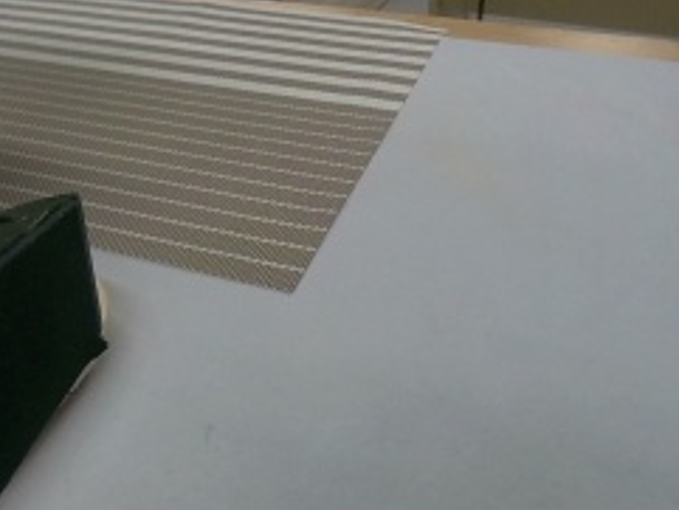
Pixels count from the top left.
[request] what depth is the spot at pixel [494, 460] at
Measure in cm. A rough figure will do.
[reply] About 17 centimetres from the camera.
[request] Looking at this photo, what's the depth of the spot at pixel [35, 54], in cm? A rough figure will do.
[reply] 41 centimetres, roughly.
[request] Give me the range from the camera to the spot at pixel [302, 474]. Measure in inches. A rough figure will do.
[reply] It's 7 inches away.
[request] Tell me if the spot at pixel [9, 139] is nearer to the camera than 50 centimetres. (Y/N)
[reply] Y
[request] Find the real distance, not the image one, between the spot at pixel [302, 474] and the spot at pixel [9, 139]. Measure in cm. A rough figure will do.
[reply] About 25 centimetres, straight-line.
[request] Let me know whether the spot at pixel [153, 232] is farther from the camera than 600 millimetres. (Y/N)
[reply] N
